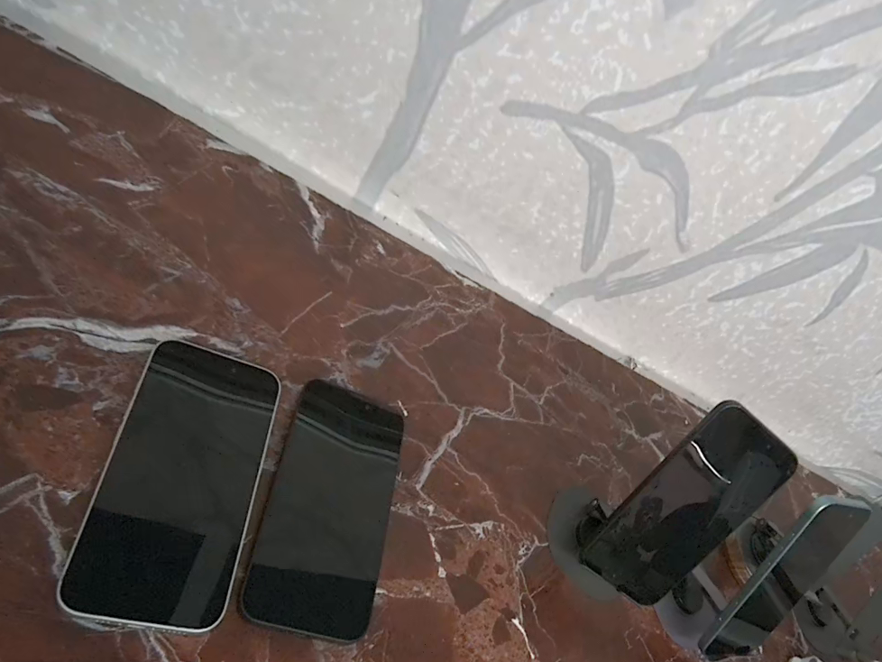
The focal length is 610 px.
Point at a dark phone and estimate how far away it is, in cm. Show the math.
Position in the image: (725, 469)
Edge pixels: (612, 585), (766, 428)
Apparent size = √((766 − 612)² + (585 − 428)²) = 220 px
True size ≈ 14.4 cm
Distance = focal length × true size / apparent size = 610 × 14.4 / 220 = 39.9 cm
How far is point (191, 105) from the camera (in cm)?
45.7
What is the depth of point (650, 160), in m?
0.514
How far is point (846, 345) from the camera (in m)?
0.668
